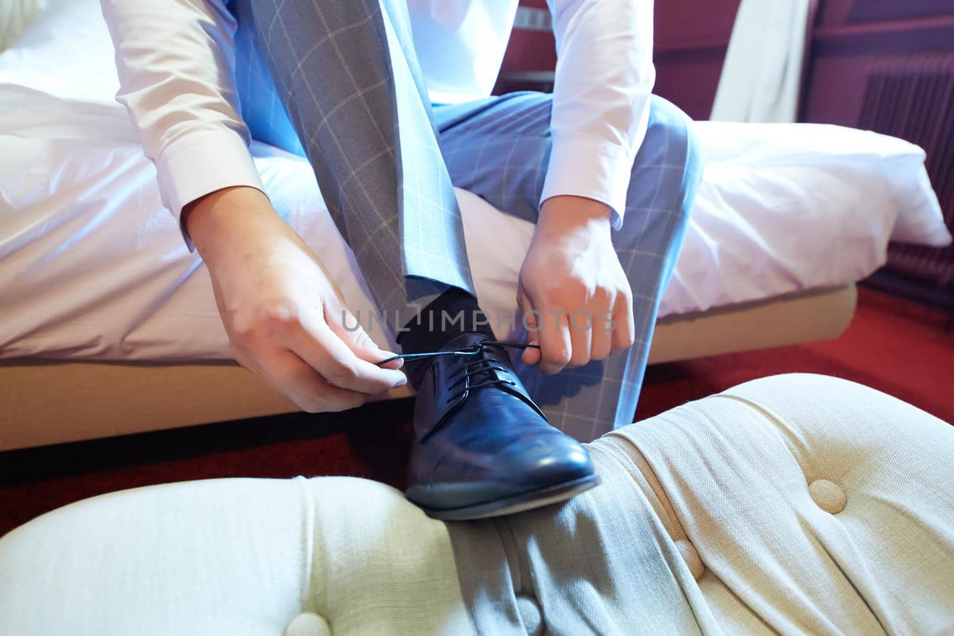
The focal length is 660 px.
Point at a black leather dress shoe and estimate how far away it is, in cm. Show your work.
Pixel: (486, 439)
Edge pixels: (416, 357), (540, 505)
Size in pixels = √((540 - 416)² + (505 - 357)²) = 193 px
Physical size ≈ 15.9 cm
Distance from the camera = focal length · physical size / size in pixels = 660 · 15.9 / 193 = 54.4 cm
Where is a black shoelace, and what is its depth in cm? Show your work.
Pixel: (473, 367)
Edge pixels: (378, 365), (538, 348)
Size in pixels = √((538 - 378)² + (365 - 348)²) = 161 px
Physical size ≈ 15.0 cm
Distance from the camera = focal length · physical size / size in pixels = 660 · 15.0 / 161 = 61.5 cm
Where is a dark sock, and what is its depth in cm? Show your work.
Pixel: (441, 327)
Edge pixels: (405, 368), (476, 298)
Size in pixels = √((476 - 405)² + (368 - 298)²) = 100 px
Physical size ≈ 10.1 cm
Distance from the camera = focal length · physical size / size in pixels = 660 · 10.1 / 100 = 66.7 cm
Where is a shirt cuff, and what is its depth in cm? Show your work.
Pixel: (203, 170)
Edge pixels: (160, 194), (247, 146)
Size in pixels = √((247 - 160)² + (194 - 146)²) = 99 px
Physical size ≈ 9.4 cm
Distance from the camera = focal length · physical size / size in pixels = 660 · 9.4 / 99 = 62.7 cm
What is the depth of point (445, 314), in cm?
65.9
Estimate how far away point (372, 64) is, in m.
0.647
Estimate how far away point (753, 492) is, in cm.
53.9
